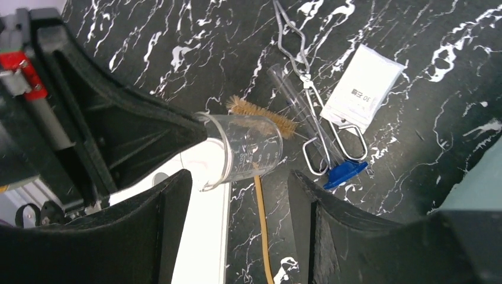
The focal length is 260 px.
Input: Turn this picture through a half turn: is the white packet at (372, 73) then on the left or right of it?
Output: left
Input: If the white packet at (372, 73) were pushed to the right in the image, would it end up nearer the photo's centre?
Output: no
